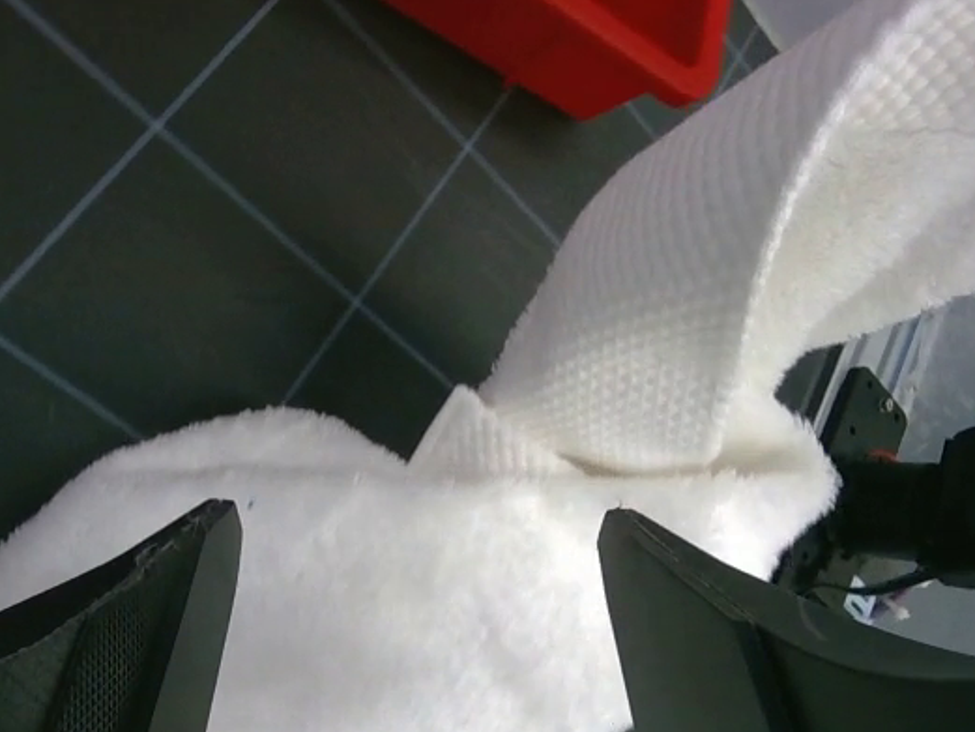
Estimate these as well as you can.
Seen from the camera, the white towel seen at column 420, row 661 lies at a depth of 0.200 metres.
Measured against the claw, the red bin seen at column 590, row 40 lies right.
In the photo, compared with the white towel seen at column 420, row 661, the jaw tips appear higher.
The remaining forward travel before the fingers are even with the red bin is 0.248 metres.
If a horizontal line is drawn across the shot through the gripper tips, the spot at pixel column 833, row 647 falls below it.
